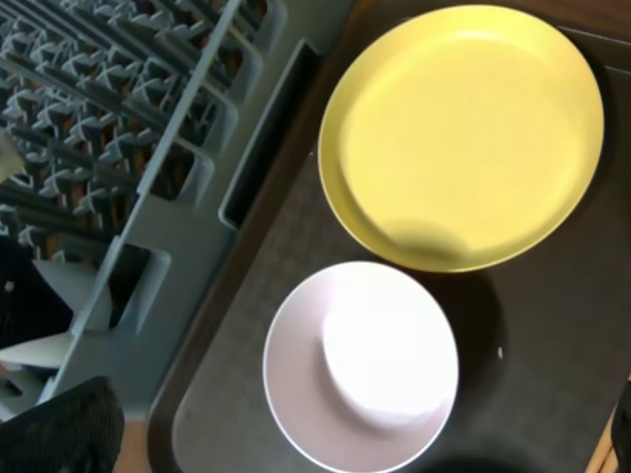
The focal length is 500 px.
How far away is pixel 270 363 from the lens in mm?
310

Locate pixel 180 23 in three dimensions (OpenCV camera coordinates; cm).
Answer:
(-12.0, -19.1, 45.9)

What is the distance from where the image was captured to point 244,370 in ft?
1.203

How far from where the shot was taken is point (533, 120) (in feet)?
1.028

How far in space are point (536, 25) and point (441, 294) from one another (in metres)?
0.184

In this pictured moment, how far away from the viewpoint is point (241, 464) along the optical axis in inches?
13.86

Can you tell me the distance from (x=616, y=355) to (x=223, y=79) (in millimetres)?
296

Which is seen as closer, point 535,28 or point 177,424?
point 535,28

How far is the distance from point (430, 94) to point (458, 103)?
0.070 feet

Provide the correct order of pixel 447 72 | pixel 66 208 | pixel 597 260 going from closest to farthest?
pixel 597 260, pixel 447 72, pixel 66 208

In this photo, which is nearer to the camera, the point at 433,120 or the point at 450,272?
the point at 450,272

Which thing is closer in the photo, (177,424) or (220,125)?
(220,125)

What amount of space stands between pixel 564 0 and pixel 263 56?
210mm

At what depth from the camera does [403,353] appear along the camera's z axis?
1.033 ft

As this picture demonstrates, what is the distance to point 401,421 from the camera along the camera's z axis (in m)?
0.306

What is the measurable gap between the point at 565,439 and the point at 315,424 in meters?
0.147

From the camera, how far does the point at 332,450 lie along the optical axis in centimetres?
29.1

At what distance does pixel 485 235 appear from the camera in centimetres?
31.1

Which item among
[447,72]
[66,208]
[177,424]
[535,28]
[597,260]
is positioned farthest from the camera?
[66,208]

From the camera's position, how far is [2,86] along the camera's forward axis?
546mm

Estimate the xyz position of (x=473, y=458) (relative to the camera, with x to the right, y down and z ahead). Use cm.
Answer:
(9.4, 13.2, 28.7)

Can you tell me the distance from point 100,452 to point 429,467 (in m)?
0.248

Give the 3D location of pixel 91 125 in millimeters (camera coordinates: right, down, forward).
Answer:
(-202, -101, 471)
